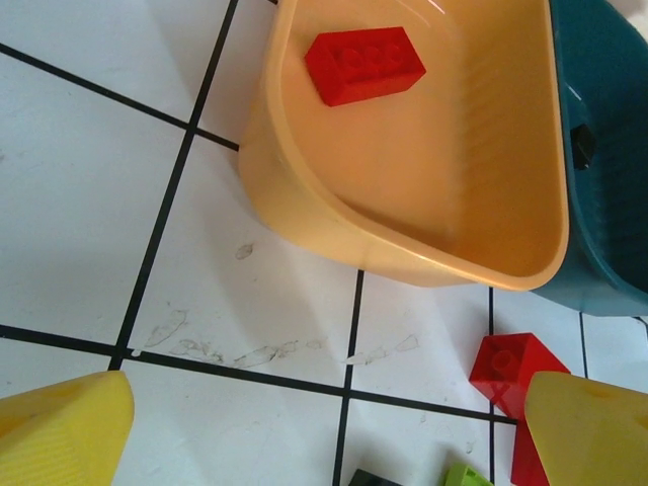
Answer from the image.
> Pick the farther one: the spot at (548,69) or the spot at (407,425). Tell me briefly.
The spot at (548,69), it's more distant.
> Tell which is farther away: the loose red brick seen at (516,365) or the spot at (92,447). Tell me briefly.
The loose red brick seen at (516,365) lies farther out.
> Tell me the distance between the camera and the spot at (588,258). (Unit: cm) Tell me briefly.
Depth: 20.4 centimeters.
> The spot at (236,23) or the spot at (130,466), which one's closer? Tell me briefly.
The nearer one is the spot at (130,466).
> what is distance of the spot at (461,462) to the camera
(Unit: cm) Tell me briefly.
The camera is 20.9 centimeters from the spot at (461,462).
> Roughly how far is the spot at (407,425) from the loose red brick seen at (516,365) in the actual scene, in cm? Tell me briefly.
~6.6 centimeters
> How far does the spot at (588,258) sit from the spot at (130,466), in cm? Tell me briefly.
About 22.5 centimeters apart.
